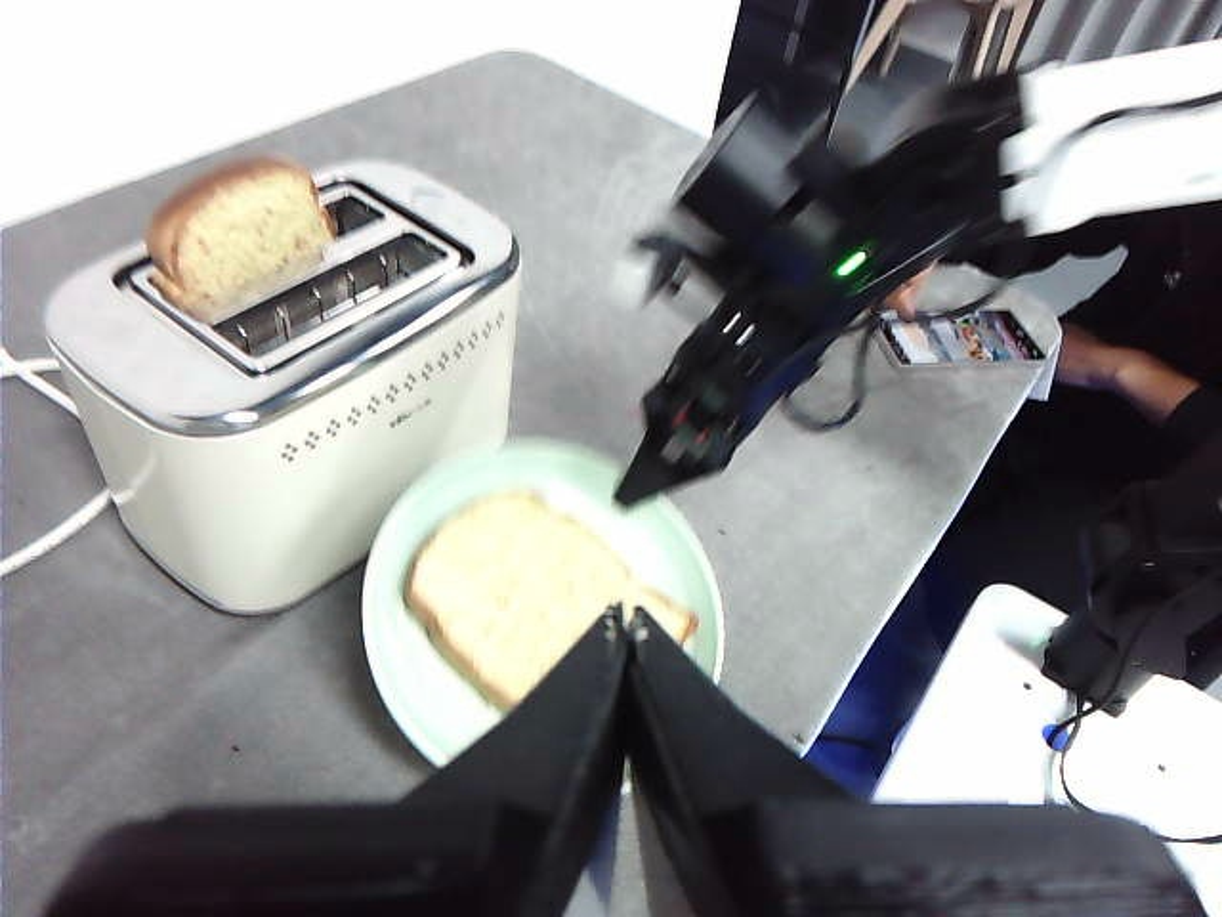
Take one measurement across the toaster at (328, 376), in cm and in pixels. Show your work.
Actual size ≈ 25.7 cm
Edge pixels: (102, 469), (516, 300)
Apparent size = √((516 − 102)² + (469 − 300)²) = 447 px
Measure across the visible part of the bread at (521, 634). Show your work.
Actual size ≈ 11.9 cm
Edge pixels: (478, 687), (599, 539)
Apparent size = √((599 − 478)² + (687 − 539)²) = 191 px
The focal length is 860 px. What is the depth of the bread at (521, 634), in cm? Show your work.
Depth = focal length × actual size ÷ apparent size = 860 × 11.9 ÷ 191 = 53.6 cm
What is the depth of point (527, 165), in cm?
95.6
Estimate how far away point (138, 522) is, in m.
0.518
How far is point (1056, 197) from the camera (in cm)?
39.0
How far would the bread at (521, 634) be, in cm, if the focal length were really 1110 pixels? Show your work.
Depth = focal length × actual size ÷ apparent size = 1110 × 11.9 ÷ 191 = 69.2 cm
